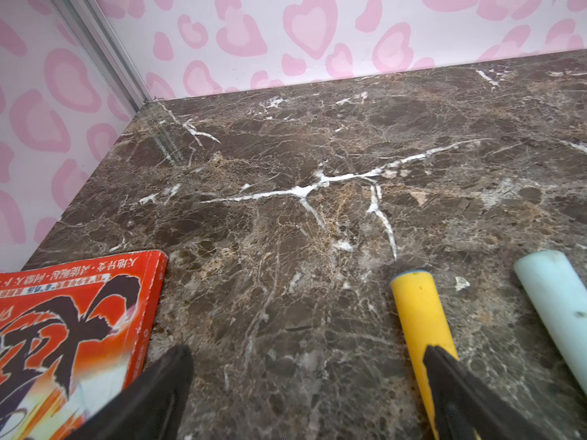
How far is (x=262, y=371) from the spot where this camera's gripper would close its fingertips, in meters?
0.07

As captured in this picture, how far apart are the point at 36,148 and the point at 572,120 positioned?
1.868ft

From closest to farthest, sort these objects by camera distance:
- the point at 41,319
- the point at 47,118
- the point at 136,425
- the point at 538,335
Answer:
1. the point at 136,425
2. the point at 538,335
3. the point at 41,319
4. the point at 47,118

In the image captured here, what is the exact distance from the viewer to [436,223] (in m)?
0.19

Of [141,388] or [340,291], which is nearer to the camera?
[141,388]

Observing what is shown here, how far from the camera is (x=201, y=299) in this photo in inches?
7.38

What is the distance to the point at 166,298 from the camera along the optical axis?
0.634 ft

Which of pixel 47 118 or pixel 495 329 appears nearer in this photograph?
pixel 495 329

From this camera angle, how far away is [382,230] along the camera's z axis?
19.4 cm

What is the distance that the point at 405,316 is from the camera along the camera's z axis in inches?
5.46

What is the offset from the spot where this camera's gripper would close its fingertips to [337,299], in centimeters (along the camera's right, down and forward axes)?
(2.6, 0.1, 7.4)

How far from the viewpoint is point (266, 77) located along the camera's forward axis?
1.283ft

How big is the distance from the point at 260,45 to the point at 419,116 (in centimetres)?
24.4

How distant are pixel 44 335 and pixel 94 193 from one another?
0.517 ft

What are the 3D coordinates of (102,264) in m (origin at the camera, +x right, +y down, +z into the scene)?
(-0.149, 0.032, 0.202)

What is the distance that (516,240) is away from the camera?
6.71 inches

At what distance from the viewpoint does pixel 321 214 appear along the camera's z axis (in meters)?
0.21

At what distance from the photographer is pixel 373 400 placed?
0.440ft

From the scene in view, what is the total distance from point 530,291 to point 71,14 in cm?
53.9

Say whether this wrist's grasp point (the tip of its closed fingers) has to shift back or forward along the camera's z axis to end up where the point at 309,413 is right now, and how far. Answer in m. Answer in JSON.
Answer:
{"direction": "forward", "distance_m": 0.041}

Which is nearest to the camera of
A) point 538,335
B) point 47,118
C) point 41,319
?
point 538,335

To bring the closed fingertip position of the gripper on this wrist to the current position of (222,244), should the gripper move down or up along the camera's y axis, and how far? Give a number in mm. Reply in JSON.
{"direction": "up", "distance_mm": 31}

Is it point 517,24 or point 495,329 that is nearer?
point 495,329

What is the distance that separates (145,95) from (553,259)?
523mm

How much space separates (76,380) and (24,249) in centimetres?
21.3

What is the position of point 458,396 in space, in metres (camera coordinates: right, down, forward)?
(0.050, 0.050, 0.072)

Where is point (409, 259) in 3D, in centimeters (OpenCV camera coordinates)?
(8.5, 2.7, 17.7)
